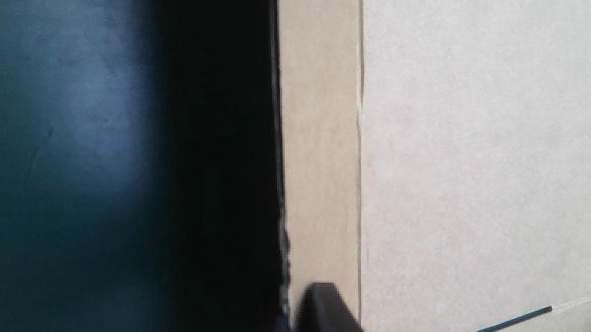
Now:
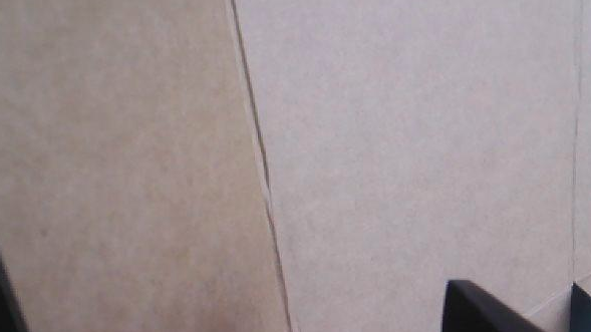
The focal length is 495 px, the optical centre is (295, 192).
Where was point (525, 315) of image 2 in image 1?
[573, 302]
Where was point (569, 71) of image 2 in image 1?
out of view
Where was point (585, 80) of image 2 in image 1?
out of view
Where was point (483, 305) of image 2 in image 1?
on the gripper
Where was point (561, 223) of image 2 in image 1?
out of view
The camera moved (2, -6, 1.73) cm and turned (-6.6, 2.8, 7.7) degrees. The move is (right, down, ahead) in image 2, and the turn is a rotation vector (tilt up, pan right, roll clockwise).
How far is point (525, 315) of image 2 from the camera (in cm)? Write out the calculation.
Match in image 1: (573, 302)
Lens distortion: small
Without the rotation = (573, 302) rotated by (6.6, -2.8, -7.7) degrees = (546, 207)
Disparity in y = 207 - 315 = -108 px
Pixels from centre = 207 - 192 = 15 px
Depth = (focal length * move down - pixels from centre * move ahead) / disparity = (495 * (-6) - 15 * 1.73) / (-108) = (-2970 - 25.95) / (-108) = -2995.95 / (-108) = 27.7 cm
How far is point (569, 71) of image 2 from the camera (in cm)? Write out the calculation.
Match in image 1: out of view, so can't triangulate
Depth ~ 25.8 cm
